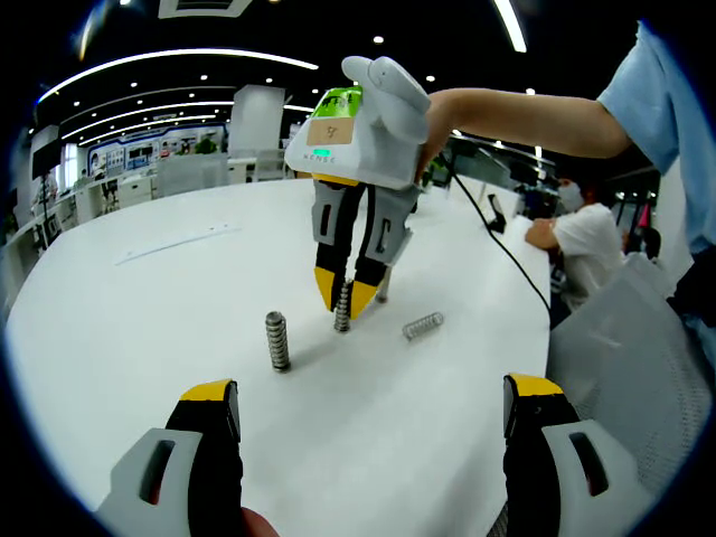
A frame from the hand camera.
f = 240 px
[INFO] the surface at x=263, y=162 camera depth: 2611 millimeters
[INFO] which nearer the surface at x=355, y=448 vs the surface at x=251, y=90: the surface at x=355, y=448
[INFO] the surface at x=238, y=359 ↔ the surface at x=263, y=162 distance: 3100 millimeters
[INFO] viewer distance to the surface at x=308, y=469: 112 millimeters
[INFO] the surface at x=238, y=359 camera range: 181 millimeters
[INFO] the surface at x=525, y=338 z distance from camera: 261 millimeters
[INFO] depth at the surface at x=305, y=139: 106 millimeters
